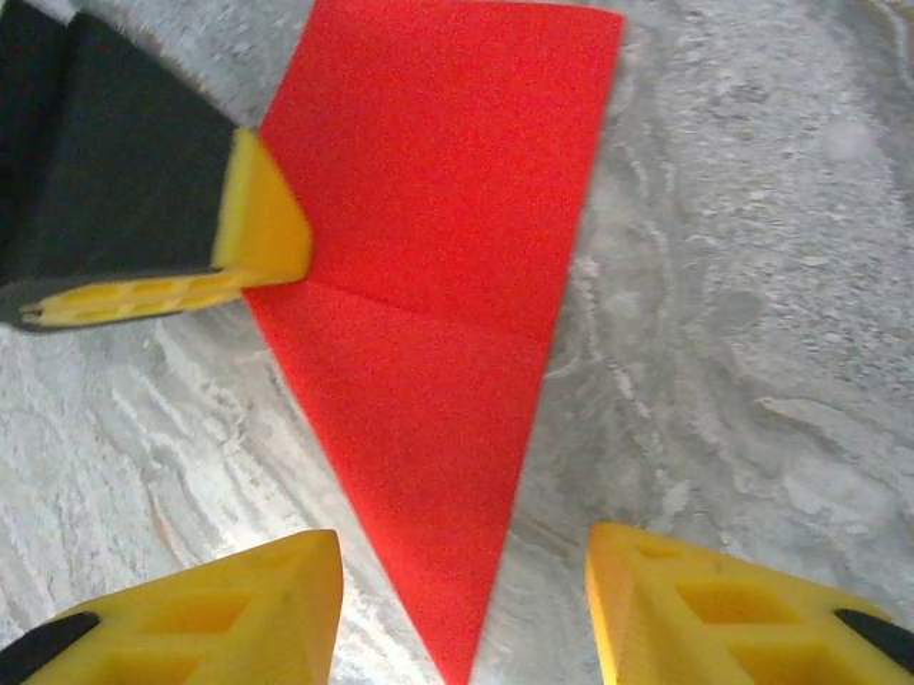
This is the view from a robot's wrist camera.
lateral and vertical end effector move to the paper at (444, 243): left 0.00 m / up 0.03 m
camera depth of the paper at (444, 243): 0.16 m
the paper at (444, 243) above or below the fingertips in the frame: above
